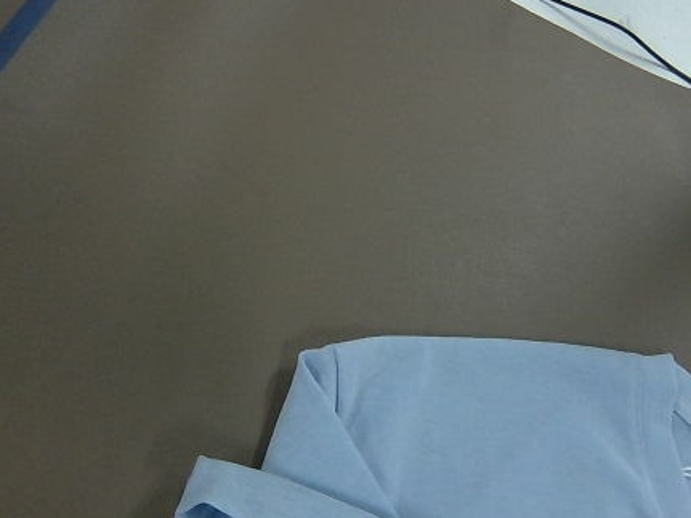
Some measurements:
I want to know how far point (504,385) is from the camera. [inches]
approximately 12.2 inches
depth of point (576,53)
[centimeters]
approximately 40.8 centimeters
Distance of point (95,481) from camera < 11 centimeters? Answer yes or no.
no
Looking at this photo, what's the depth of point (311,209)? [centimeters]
approximately 31.6 centimeters
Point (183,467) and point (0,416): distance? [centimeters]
approximately 6.2 centimeters
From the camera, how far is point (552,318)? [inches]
approximately 13.0 inches
